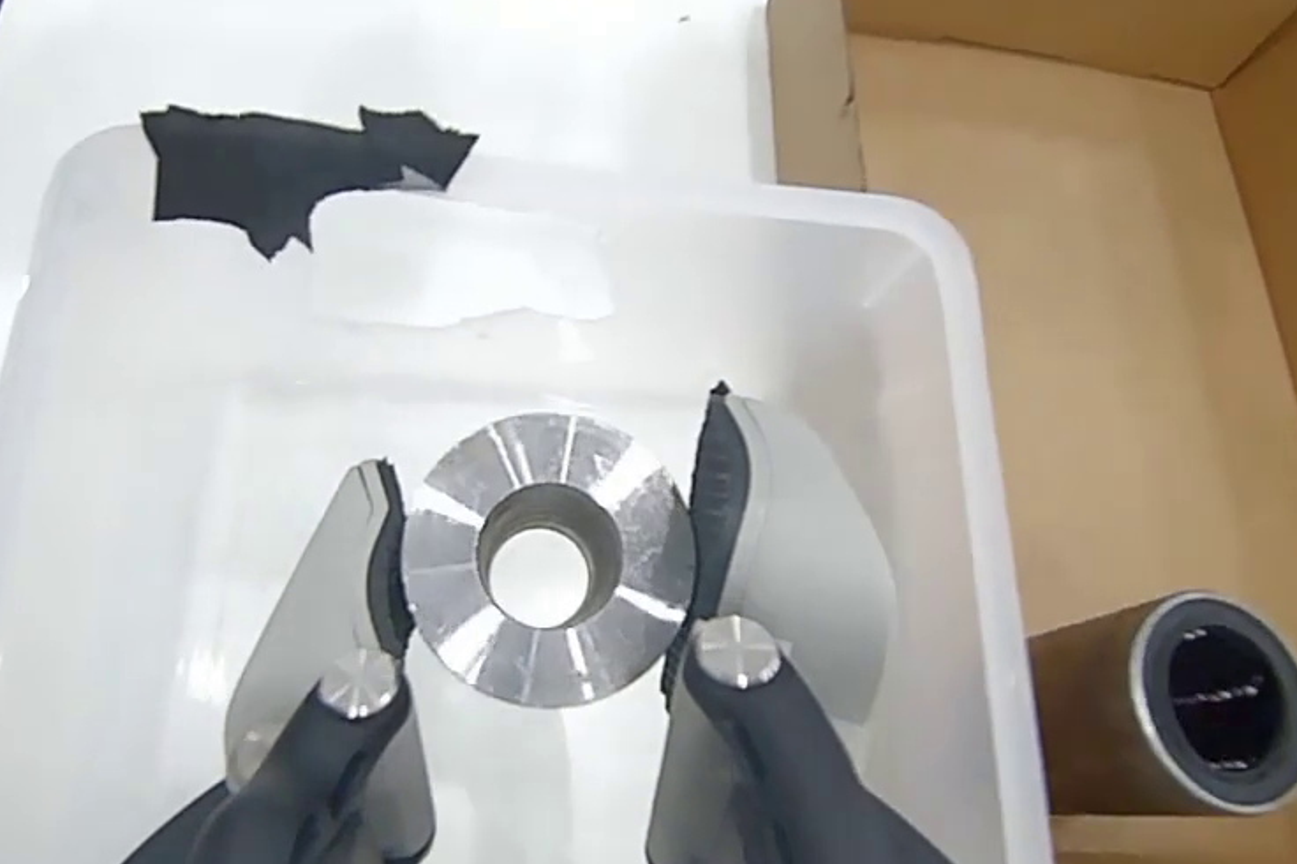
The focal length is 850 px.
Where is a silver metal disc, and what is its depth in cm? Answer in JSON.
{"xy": [464, 582], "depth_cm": 11.1}
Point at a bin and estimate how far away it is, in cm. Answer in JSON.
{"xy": [941, 312], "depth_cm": 18.2}
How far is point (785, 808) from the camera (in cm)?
7.4
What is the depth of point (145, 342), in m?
0.217
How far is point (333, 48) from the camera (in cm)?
30.6
